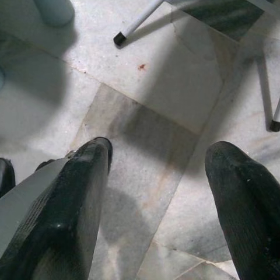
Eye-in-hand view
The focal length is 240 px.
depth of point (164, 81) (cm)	66.0
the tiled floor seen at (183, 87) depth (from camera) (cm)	66.5
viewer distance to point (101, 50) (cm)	64.7
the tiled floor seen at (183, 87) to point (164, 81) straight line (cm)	5.5
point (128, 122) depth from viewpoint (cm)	65.0
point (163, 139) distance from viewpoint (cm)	65.7
